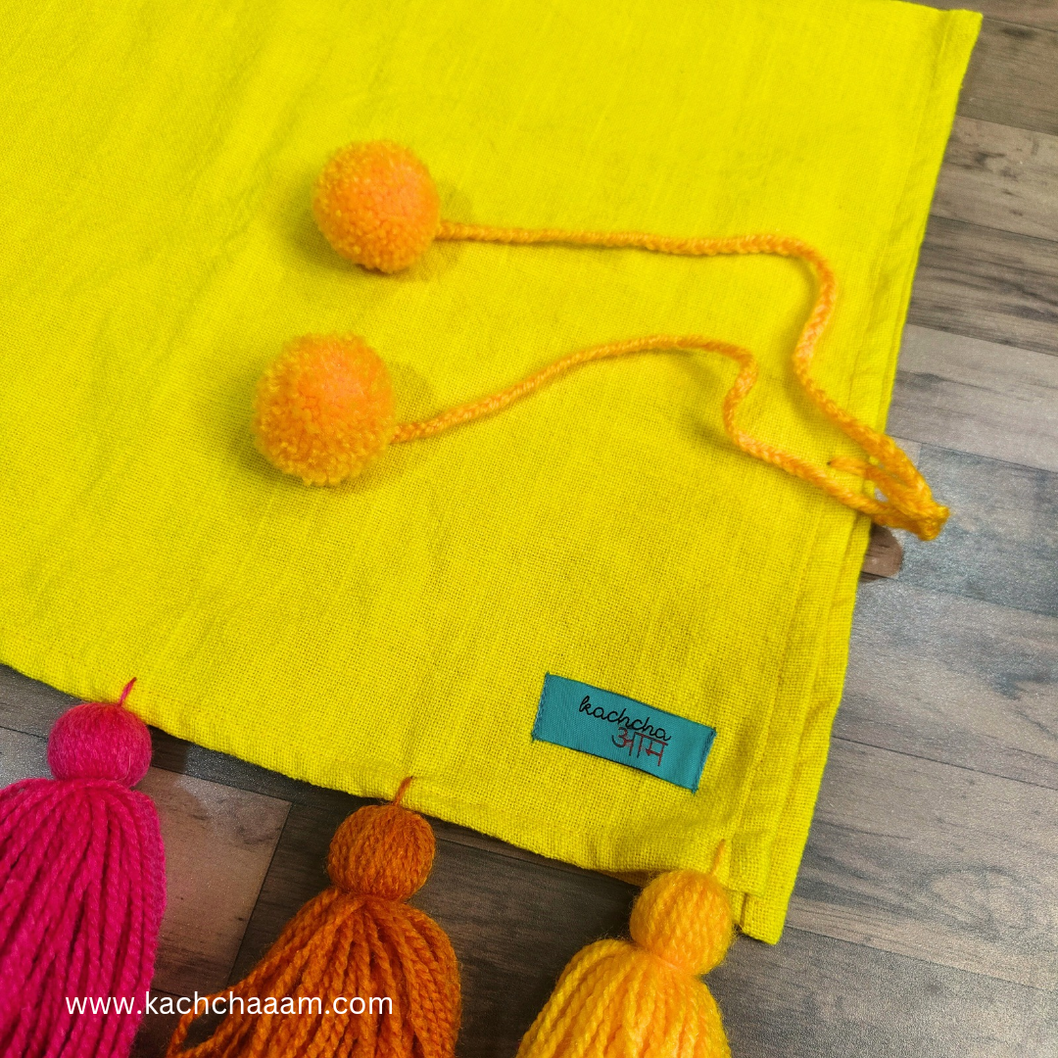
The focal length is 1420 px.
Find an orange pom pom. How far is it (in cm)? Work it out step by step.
Pixel: (324, 408)
Edge pixels: (298, 475), (354, 334)
Span in the image = √((354 − 298)² + (475 − 334)²) = 152 px
True span ≈ 4.5 cm
Depth = focal length × true span ÷ span in the image = 1420 × 4.5 ÷ 152 = 42.0 cm
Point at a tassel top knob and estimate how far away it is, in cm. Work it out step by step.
Pixel: (382, 851)
Edge pixels: (327, 867), (434, 841)
Span in the image = √((434 − 327)² + (867 − 841)²) = 110 px
True span ≈ 3.2 cm
Depth = focal length × true span ÷ span in the image = 1420 × 3.2 ÷ 110 = 41.3 cm
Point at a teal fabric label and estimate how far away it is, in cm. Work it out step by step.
Pixel: (623, 730)
Edge pixels: (541, 702), (703, 759)
Span in the image = √((703 − 541)² + (759 − 702)²) = 172 px
True span ≈ 5.1 cm
Depth = focal length × true span ÷ span in the image = 1420 × 5.1 ÷ 172 = 42.1 cm
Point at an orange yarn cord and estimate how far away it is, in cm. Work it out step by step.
Pixel: (880, 446)
Edge pixels: (439, 238), (947, 509)
Span in the image = √((947 − 439)² + (509 − 238)²) = 576 px
True span ≈ 18.0 cm
Depth = focal length × true span ÷ span in the image = 1420 × 18.0 ÷ 576 = 44.4 cm
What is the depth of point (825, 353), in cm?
46.5
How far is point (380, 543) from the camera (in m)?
0.44
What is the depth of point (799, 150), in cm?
48.7
